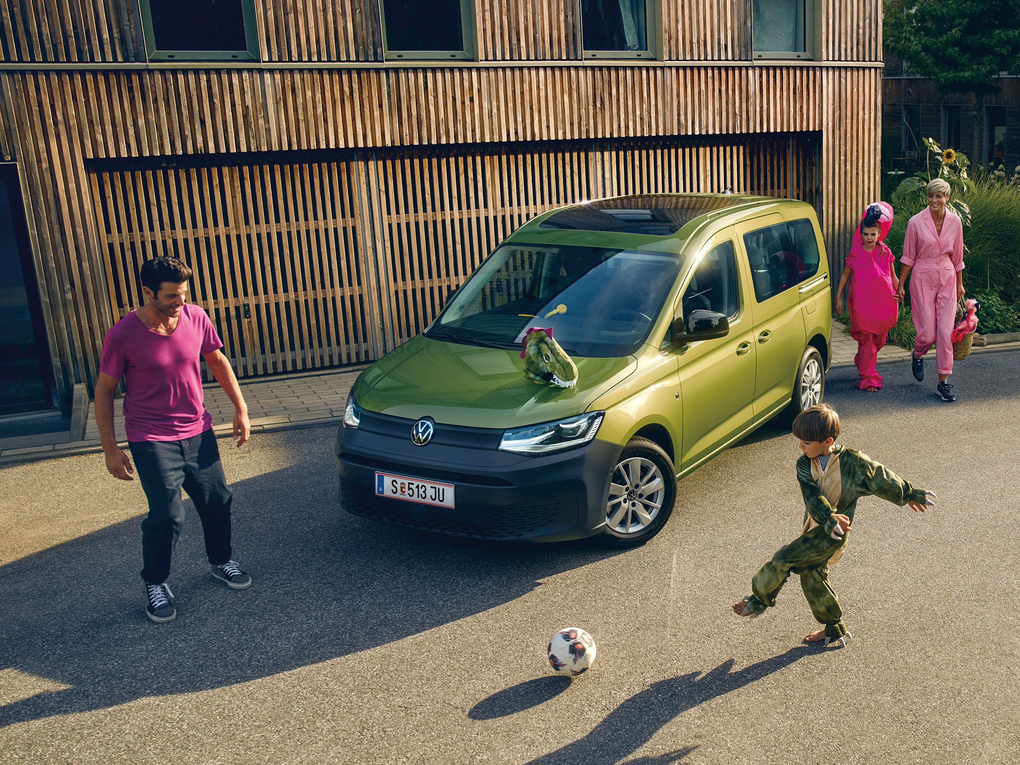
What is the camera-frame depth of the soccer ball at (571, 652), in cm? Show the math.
Edge pixels: (571, 627), (571, 676)
Actual size parallel to the image plane ≈ 23.4 cm
Apparent size = 676 - 627 = 49 px
Focal length ≈ 1090 px
Distance = focal length * actual size / apparent size = 1090 * 23.4 / 49 = 520.5 cm
